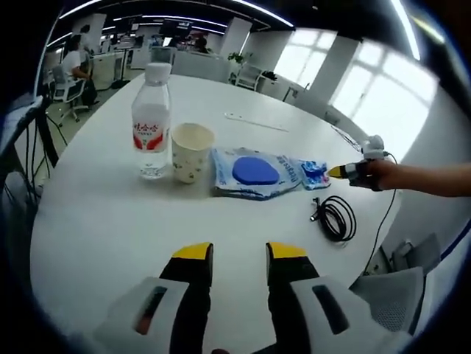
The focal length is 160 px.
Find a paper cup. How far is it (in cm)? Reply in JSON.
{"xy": [192, 139], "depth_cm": 22.8}
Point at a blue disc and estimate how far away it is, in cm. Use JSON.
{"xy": [252, 171], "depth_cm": 31.4}
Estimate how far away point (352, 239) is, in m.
0.293
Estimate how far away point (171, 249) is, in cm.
16.7
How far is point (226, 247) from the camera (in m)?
0.198
